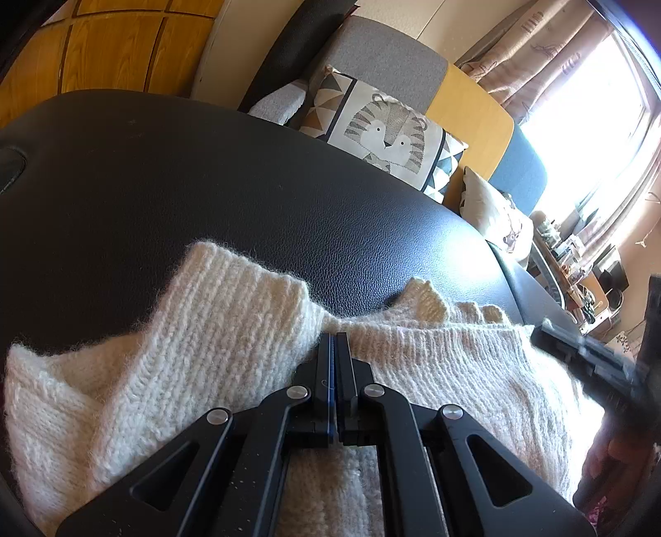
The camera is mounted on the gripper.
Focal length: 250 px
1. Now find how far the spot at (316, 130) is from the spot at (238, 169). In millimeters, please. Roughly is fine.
519 millimeters
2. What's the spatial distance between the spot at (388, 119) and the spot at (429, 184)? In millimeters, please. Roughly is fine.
238 millimeters
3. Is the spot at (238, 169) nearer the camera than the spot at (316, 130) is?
yes
